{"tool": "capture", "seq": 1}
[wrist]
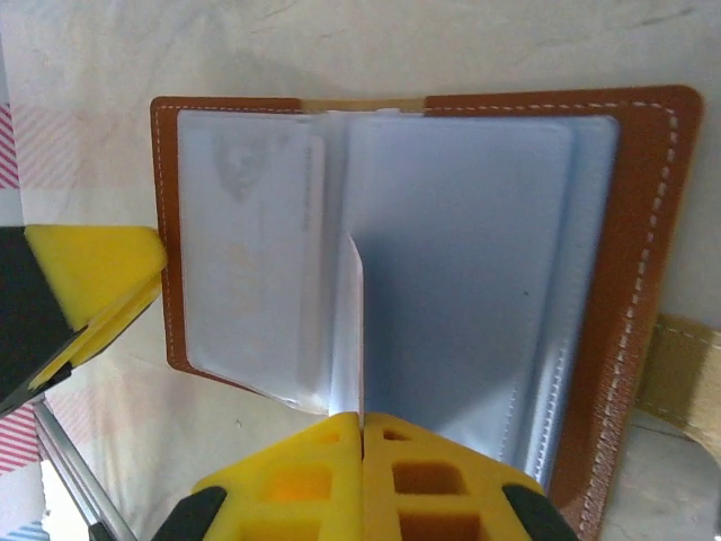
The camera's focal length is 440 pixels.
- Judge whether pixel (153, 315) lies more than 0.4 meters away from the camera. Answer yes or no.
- no
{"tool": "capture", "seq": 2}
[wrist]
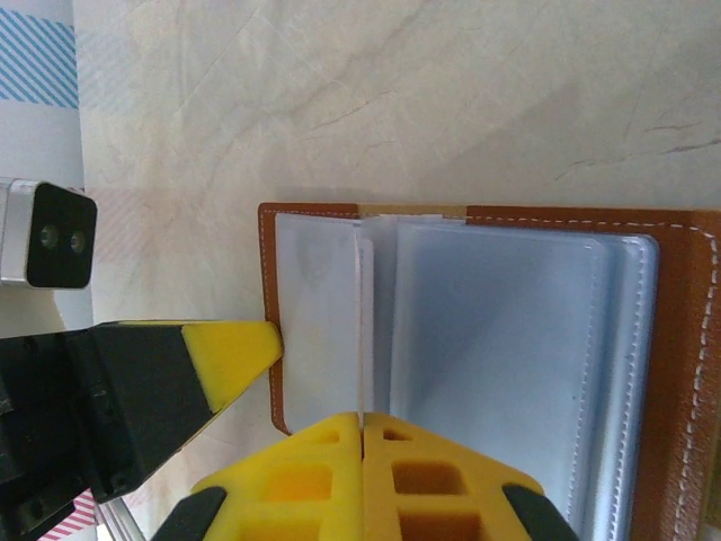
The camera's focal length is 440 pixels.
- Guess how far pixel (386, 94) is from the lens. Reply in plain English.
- It's about 0.143 meters away.
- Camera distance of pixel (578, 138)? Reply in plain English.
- About 0.102 meters.
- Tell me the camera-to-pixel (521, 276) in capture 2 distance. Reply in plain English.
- 0.107 meters, roughly.
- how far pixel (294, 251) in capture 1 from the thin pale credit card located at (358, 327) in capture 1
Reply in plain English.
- Approximately 0.034 meters.
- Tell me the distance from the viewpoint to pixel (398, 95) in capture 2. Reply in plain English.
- 0.140 meters from the camera.
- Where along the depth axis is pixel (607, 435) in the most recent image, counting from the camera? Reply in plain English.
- Pixel (607, 435) in the most recent image sits about 0.096 meters away.
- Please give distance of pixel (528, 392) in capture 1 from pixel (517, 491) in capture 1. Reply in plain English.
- They're about 0.044 meters apart.
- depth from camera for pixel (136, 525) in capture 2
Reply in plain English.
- Looks like 0.423 meters.
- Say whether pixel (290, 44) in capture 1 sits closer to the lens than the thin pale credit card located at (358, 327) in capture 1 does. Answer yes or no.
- no
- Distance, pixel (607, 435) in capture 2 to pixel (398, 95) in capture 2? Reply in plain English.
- 0.110 meters or so.
